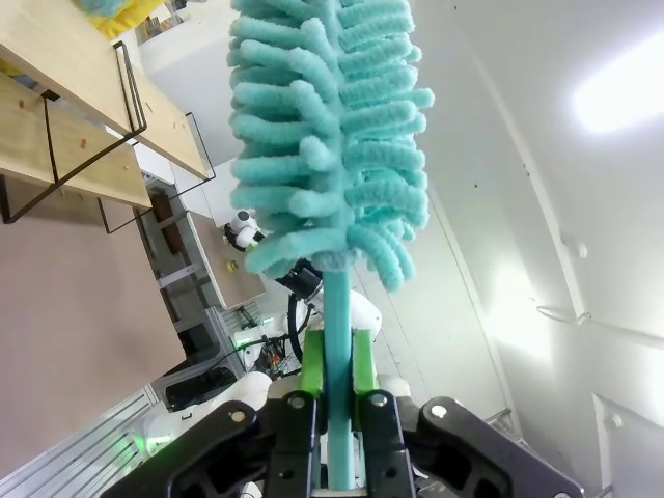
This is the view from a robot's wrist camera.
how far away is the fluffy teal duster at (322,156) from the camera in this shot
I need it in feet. 0.3
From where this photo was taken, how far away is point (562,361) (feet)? 7.4
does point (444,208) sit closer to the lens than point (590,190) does No
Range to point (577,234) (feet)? 5.7
